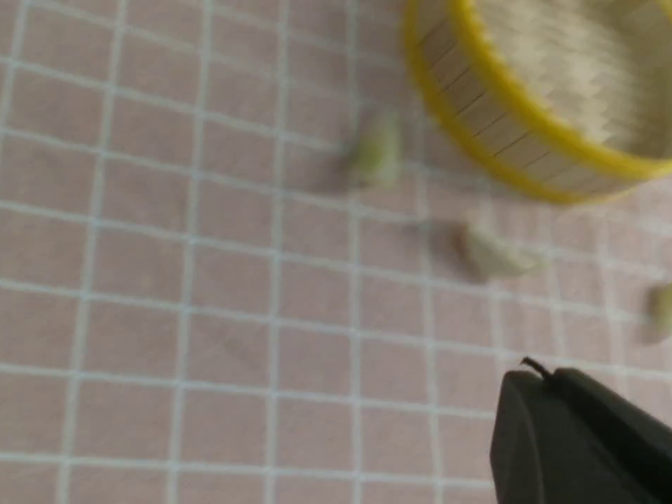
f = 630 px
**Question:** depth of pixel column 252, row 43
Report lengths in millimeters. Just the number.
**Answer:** 401

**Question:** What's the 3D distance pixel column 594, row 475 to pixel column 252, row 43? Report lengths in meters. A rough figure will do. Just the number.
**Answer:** 0.36

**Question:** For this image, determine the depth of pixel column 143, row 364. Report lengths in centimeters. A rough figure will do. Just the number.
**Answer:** 31

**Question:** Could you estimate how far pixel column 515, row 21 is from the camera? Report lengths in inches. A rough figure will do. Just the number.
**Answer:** 19

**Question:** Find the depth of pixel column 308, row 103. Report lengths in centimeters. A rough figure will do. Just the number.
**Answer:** 40

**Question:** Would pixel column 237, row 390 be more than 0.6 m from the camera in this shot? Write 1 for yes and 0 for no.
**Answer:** 0

